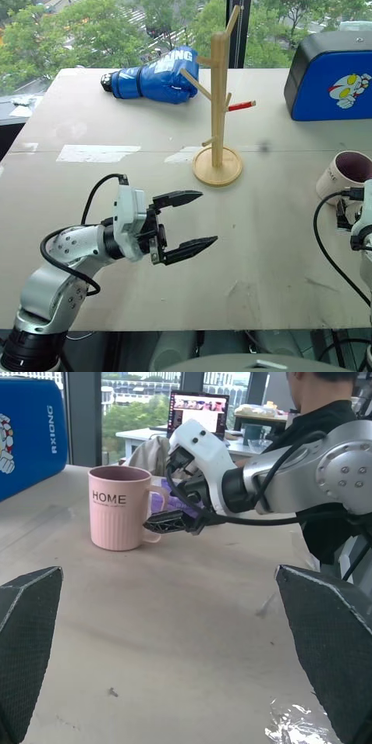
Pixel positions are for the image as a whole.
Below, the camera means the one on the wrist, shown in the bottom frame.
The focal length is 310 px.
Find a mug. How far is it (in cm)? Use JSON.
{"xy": [119, 507], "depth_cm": 34.7}
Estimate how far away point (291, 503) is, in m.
0.28
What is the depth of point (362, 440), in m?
0.23
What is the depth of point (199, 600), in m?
0.31
